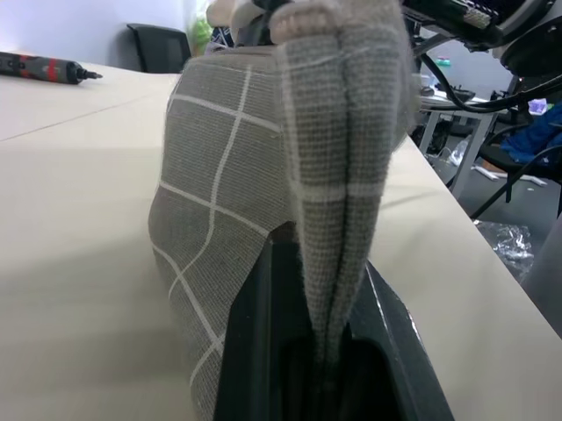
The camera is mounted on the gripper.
Looking at the point at [75, 65] and the point at [454, 209], what sits nearer the lens is the point at [454, 209].
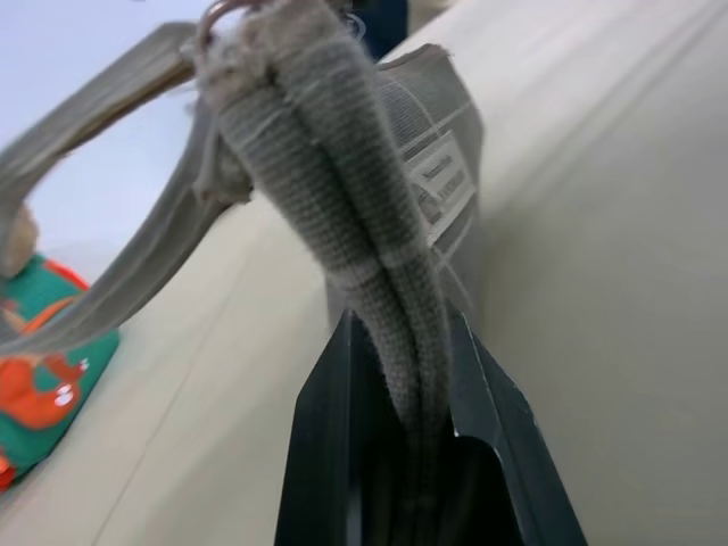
Looking at the point at [419, 294] and the point at [436, 224], what sits nearer the lens is the point at [419, 294].
